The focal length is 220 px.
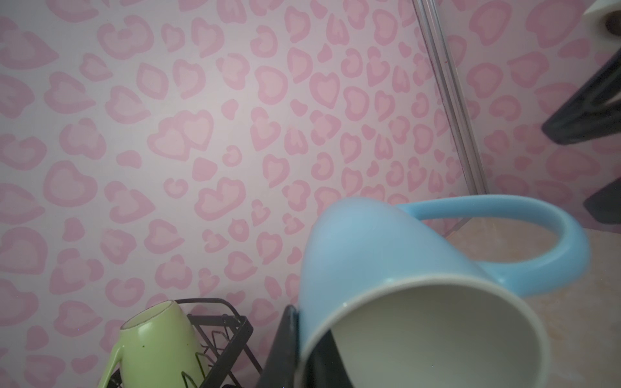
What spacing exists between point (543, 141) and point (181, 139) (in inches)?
29.25

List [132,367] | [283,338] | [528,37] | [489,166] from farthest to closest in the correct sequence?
[489,166] → [528,37] → [132,367] → [283,338]

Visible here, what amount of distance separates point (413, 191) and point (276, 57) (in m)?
0.446

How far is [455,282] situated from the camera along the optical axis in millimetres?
61

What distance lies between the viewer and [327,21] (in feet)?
1.536

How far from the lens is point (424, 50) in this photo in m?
0.539

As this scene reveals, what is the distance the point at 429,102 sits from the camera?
1.829 ft

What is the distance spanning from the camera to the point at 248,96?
0.437 m

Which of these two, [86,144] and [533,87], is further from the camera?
[533,87]

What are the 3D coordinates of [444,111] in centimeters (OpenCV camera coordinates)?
(37.7, -20.5, 57.3)

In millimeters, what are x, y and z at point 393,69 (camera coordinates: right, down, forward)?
(219, -279, 520)

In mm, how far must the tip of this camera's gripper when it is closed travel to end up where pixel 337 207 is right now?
67

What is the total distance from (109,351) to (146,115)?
1.334 ft

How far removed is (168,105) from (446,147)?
66.4 centimetres

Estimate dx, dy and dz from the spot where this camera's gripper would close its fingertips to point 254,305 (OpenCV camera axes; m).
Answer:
(-0.103, 0.174, 0.372)

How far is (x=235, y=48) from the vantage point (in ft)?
1.392

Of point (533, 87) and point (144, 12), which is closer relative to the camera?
point (144, 12)

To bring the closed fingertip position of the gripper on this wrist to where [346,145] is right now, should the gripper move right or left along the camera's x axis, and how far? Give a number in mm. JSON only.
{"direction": "right", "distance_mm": 102}

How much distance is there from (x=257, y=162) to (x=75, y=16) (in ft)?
1.186

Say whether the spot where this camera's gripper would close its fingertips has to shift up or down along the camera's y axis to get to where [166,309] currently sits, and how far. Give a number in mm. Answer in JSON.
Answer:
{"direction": "down", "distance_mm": 79}

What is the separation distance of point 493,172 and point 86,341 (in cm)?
95.7

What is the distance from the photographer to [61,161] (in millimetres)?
358

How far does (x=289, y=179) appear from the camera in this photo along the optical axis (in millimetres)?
470

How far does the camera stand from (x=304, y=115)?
18.52 inches

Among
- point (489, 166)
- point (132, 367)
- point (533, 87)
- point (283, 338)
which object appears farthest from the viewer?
point (489, 166)

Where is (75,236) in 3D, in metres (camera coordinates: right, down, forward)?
(-0.386, 0.067, 0.368)
